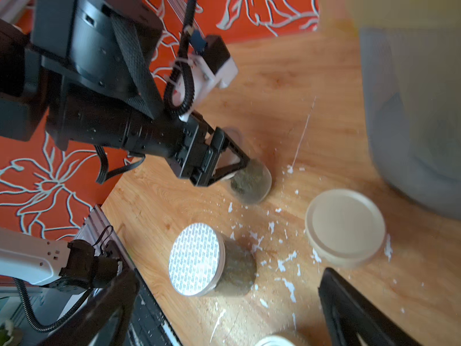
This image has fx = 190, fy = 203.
To reach the jar at (212, 267), the hand has to go left.
The distance between the camera and the jar at (212, 267) comes out to 238 mm.
